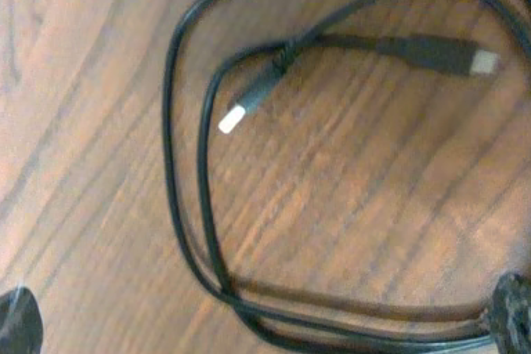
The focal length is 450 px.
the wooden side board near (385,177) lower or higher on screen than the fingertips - Higher.
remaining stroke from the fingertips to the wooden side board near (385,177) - 65 mm.
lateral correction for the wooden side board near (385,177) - Right.
